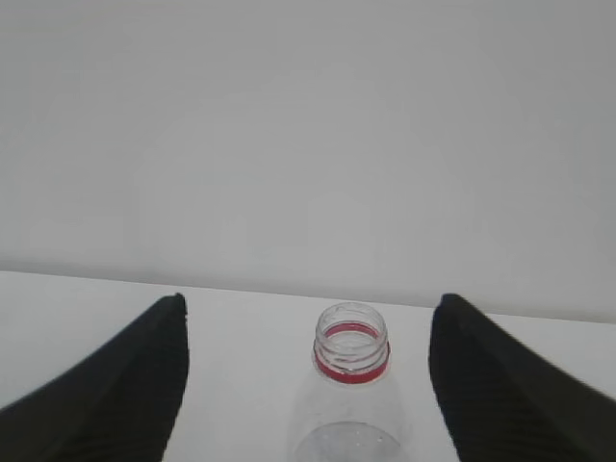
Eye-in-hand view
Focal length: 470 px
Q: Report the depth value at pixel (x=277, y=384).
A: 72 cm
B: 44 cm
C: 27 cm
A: B
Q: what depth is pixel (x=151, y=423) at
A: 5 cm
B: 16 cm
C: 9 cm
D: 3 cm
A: C
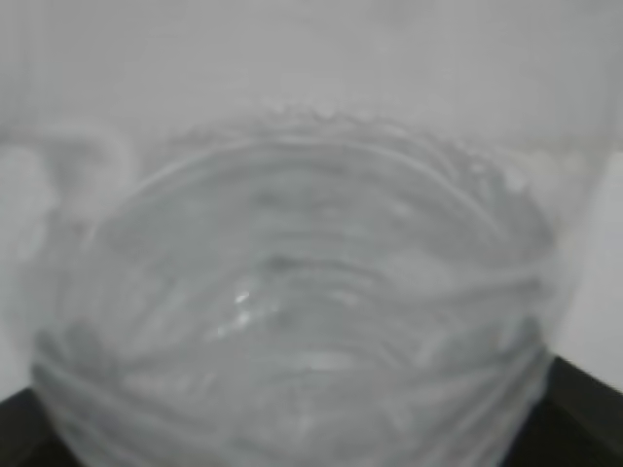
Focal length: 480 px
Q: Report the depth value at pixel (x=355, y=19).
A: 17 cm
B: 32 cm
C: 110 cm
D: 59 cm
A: B
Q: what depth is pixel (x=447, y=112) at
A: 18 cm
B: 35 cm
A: B
